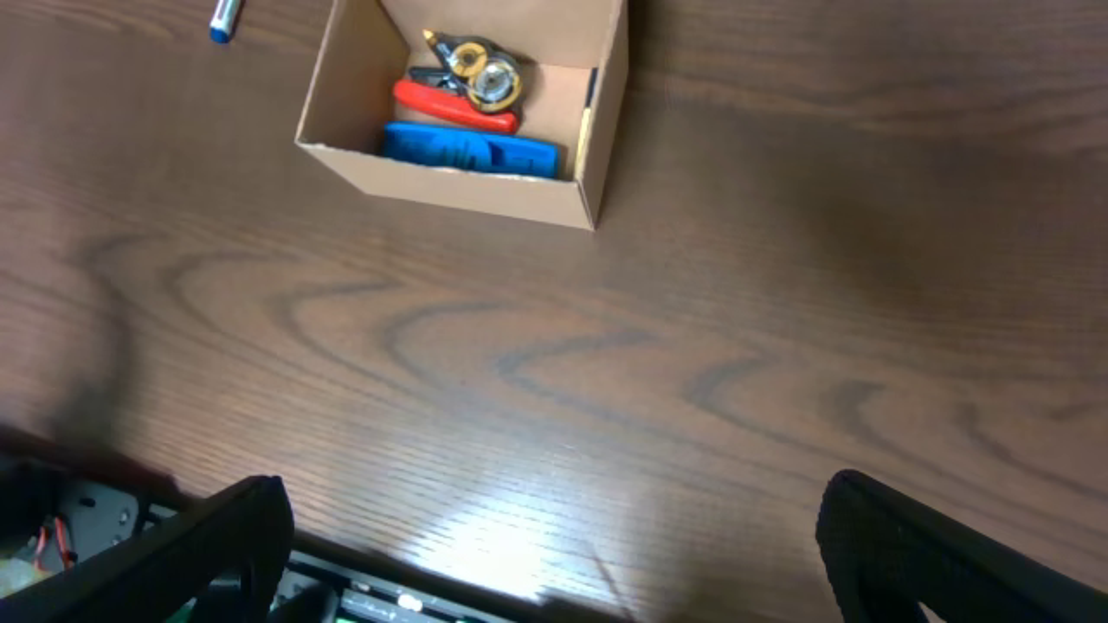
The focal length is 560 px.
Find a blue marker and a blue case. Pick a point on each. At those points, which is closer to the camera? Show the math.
Blue marker: at (220, 28), depth ≈ 48.9 cm
Blue case: at (421, 144), depth ≈ 42.7 cm
Compare the depths: 42.7 < 48.9
Closer: blue case
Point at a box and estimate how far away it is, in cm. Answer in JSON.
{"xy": [563, 35], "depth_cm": 41.0}
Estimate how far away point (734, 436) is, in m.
0.383
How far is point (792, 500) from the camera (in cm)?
37.1
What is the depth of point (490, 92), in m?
0.417
